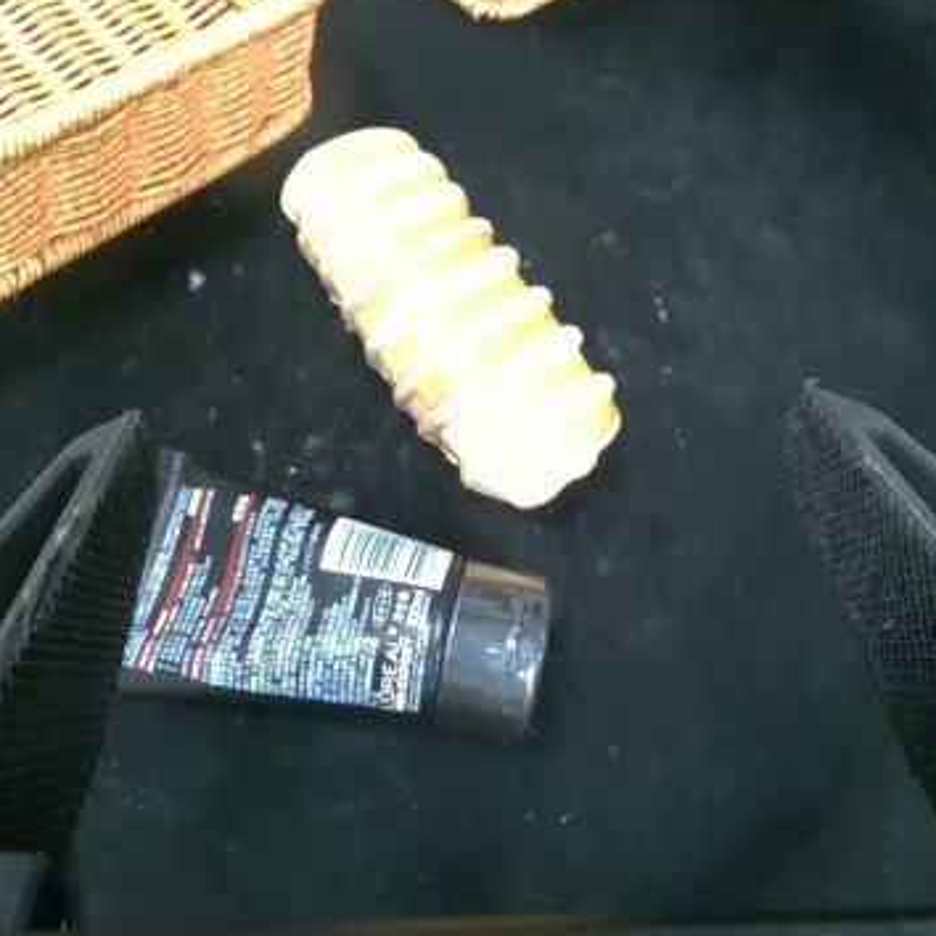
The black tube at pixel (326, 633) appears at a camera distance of 23.7 cm.
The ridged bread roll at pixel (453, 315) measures 6.2 cm across.
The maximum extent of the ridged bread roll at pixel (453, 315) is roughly 14.3 cm.
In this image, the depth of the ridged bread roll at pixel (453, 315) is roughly 27.8 cm.
